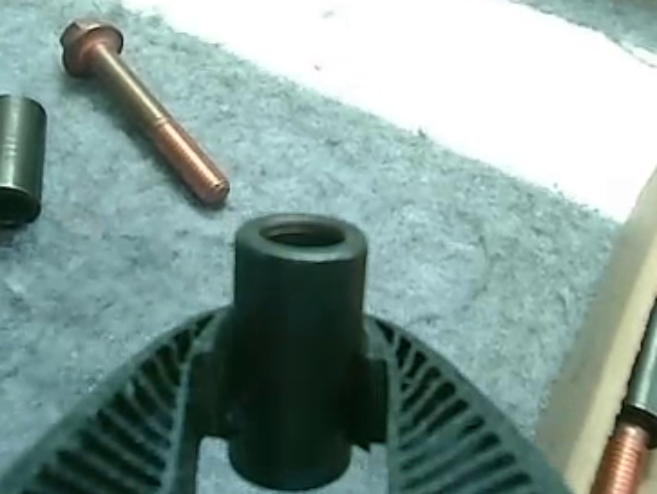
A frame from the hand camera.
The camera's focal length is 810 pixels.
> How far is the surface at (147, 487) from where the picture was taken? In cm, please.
8.9 cm.
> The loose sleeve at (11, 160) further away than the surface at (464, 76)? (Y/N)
N.
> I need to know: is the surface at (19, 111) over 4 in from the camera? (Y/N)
Y.
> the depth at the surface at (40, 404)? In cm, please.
19.5 cm.
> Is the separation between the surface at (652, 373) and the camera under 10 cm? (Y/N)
N.
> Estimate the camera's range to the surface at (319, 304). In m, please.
0.114 m.
